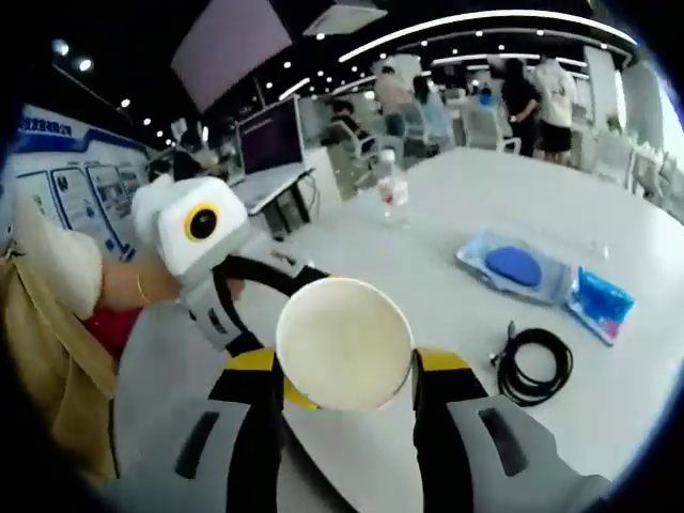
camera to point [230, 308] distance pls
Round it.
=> Roughly 15 centimeters from the viewpoint.
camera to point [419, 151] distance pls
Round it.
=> Roughly 254 centimeters from the viewpoint.
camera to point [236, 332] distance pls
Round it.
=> Roughly 13 centimeters from the viewpoint.
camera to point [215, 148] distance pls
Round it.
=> Roughly 324 centimeters from the viewpoint.
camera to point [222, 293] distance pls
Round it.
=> Roughly 15 centimeters from the viewpoint.
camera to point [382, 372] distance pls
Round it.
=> Roughly 10 centimeters from the viewpoint.
